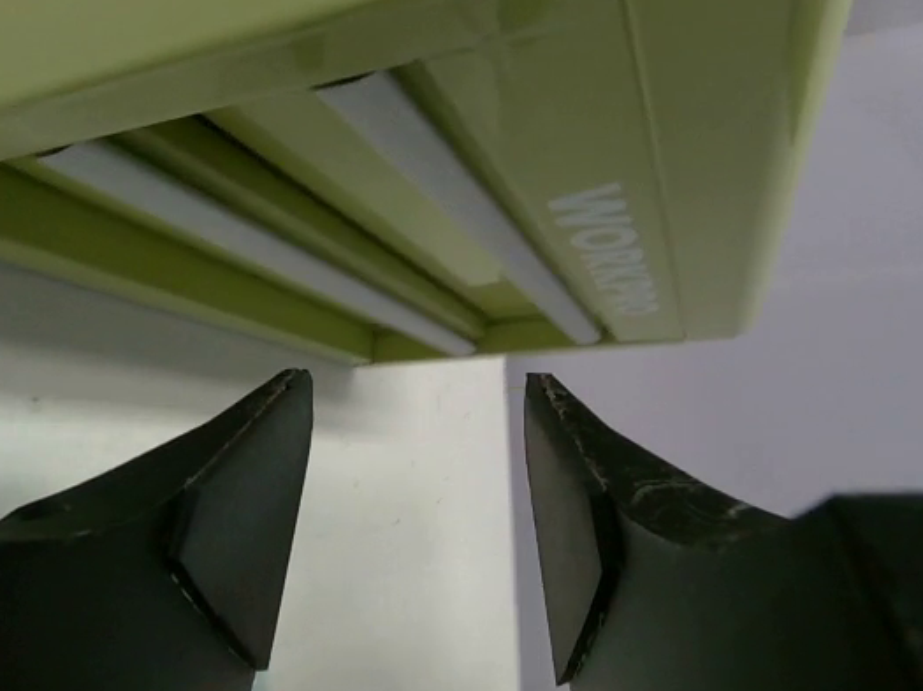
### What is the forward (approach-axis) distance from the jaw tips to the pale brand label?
4.9 cm

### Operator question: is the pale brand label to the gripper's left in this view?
no

